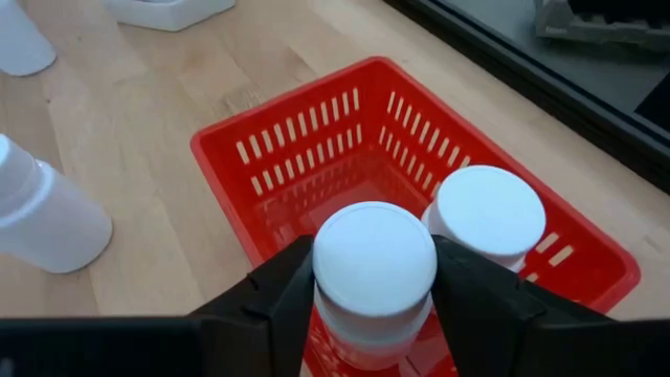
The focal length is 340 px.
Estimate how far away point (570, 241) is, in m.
0.138
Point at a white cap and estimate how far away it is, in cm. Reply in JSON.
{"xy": [375, 257], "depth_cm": 9.4}
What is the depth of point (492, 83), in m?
0.258
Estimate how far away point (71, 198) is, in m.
0.164
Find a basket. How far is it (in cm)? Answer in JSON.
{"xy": [357, 139], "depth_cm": 21.3}
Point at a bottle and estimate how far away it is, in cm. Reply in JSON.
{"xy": [54, 224], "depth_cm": 15.5}
